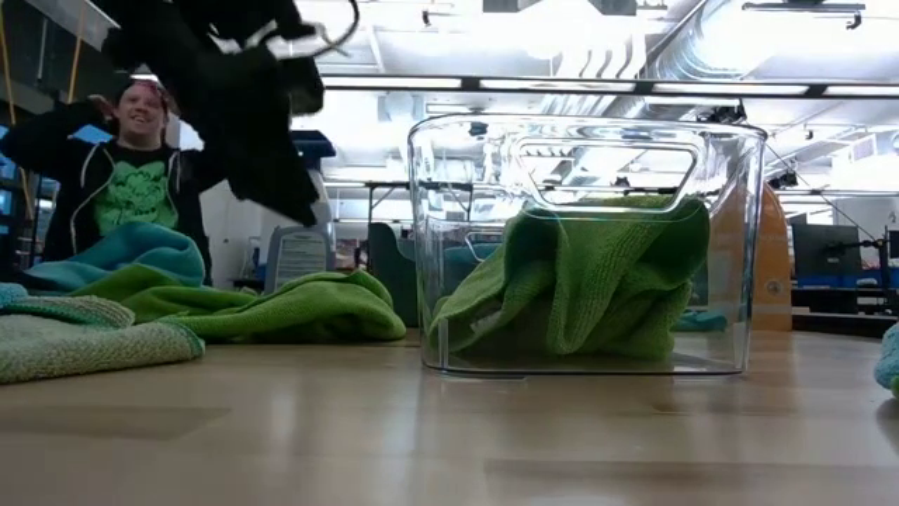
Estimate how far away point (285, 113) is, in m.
0.345
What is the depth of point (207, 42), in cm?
37.1
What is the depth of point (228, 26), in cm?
38.4
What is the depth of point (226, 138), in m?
0.323
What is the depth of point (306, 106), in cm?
41.8
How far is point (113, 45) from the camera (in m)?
0.368
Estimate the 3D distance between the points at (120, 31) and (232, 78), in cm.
15.8
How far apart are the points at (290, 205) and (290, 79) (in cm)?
10.6
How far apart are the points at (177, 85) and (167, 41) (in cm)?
3.7
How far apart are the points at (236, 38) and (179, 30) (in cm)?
5.1
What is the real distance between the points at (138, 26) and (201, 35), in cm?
4.5
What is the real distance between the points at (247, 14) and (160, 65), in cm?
8.0
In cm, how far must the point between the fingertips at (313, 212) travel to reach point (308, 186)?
3.3
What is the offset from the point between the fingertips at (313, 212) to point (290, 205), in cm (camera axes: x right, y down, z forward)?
-2.8, -0.8, 2.2
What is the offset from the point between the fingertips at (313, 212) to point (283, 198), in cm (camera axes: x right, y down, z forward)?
-3.4, -1.4, 2.4
